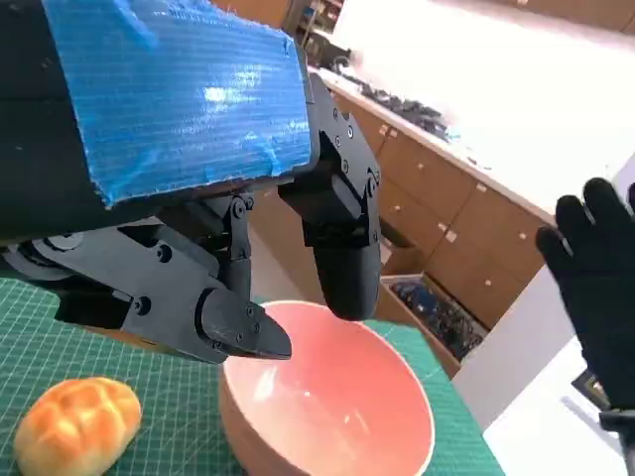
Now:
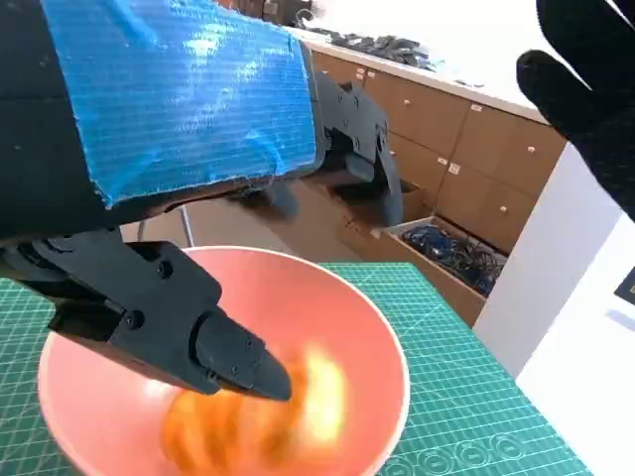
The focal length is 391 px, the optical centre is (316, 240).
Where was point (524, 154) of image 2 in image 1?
[515, 238]
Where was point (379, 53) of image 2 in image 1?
[403, 114]
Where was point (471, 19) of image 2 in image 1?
[491, 108]
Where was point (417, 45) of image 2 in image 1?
[438, 115]
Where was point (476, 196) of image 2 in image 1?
[466, 266]
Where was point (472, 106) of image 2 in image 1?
[478, 185]
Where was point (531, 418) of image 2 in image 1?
[496, 474]
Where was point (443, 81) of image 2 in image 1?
[456, 156]
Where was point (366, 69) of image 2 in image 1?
[389, 128]
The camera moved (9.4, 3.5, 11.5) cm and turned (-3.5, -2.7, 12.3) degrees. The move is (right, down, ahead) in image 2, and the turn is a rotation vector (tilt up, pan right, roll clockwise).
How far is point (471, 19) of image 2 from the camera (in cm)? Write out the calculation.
In image 1: (491, 108)
Lens distortion: small
With the camera's turn undone = (491, 108) rotated by (3.5, 2.7, -12.3) degrees = (482, 40)
Shift in y = 40 - 19 = 21 px
Pixels from centre = 40 - 240 = -200 px
Depth = (focal length * move down - pixels from centre * move ahead) / shift = (391 * 3.5 - (-200) * 11.5) / 21 = (1368.5 - (-2300)) / 21 = 3668.5 / 21 = 174.7 cm
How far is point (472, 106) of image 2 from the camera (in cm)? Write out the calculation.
In image 1: (478, 185)
Lens distortion: small
With the camera's turn undone = (478, 185) rotated by (3.5, 2.7, -12.3) degrees = (484, 123)
Shift in y = 123 - 106 = 17 px
Pixels from centre = 123 - 240 = -117 px
Depth = (focal length * move down - pixels from centre * move ahead) / shift = (391 * 3.5 - (-117) * 11.5) / 17 = (1368.5 - (-1345.5)) / 17 = 2714 / 17 = 159.6 cm
